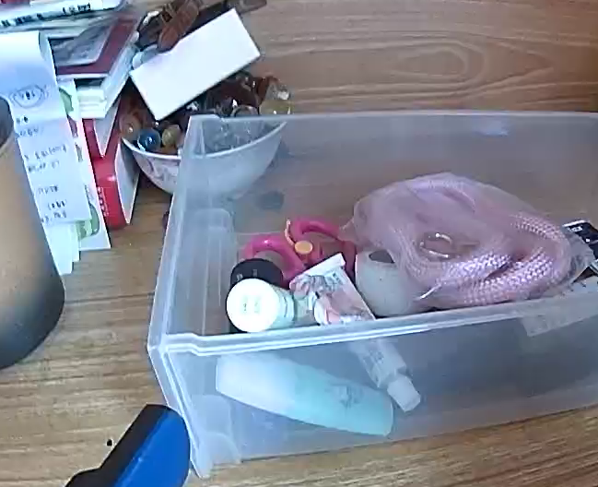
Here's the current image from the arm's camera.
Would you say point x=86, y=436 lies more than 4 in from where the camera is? yes
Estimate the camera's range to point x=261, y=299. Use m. 0.167 m
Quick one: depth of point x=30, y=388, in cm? 25.0 cm
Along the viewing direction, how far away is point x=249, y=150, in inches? 12.1 in
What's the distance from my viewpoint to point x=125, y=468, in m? 0.090 m
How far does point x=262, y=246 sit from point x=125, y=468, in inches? 8.8 in
